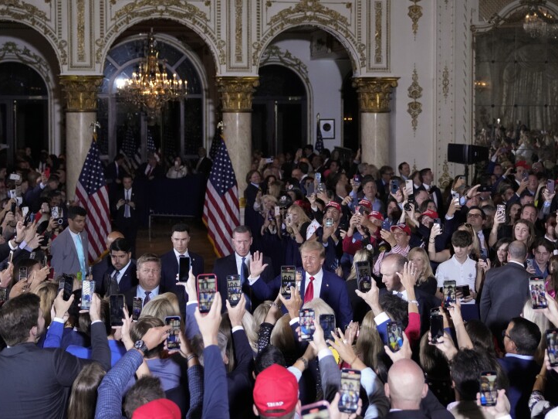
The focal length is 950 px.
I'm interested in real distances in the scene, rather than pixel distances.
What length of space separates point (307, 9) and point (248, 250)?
11309 mm

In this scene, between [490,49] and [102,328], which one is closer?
[102,328]

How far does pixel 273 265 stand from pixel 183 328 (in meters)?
7.17

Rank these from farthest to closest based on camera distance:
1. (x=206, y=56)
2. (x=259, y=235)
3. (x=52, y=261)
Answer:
(x=206, y=56) → (x=259, y=235) → (x=52, y=261)

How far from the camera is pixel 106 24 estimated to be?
62.9ft

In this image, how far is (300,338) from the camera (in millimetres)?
5757

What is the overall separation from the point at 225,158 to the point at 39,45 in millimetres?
11185

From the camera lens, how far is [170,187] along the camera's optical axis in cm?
2249

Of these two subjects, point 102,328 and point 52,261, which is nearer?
point 102,328

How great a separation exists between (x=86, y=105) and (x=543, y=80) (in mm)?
9990

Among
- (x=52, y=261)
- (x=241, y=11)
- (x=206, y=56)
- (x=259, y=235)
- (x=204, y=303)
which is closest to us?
(x=204, y=303)

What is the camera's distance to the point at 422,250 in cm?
897

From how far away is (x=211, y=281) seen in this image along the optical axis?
5.80m

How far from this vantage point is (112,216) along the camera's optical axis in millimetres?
17756

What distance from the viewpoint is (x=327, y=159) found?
21588 mm

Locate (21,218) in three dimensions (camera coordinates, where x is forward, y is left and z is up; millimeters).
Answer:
(9958, 2714, -94)

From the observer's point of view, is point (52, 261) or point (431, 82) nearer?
point (52, 261)

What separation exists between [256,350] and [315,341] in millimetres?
1125

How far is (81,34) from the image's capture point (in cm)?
1911

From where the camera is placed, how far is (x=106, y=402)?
510cm

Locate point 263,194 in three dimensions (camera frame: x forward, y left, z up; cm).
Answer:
(1675, 27, 27)

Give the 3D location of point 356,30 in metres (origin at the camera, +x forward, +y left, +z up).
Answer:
(20.05, -1.65, 3.77)

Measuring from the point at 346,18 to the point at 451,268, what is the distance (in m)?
11.3
